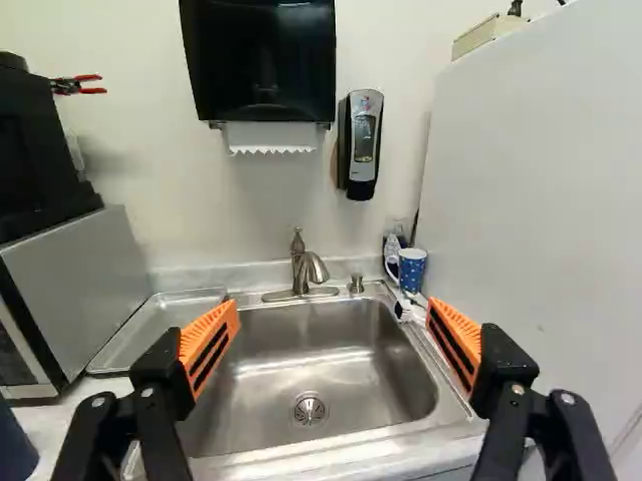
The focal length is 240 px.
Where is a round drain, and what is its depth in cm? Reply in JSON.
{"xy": [308, 408], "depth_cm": 67.8}
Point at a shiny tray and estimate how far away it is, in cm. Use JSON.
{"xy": [166, 310], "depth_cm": 75.0}
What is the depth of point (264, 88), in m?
0.48
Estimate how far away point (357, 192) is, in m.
0.73
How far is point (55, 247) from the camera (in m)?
0.45
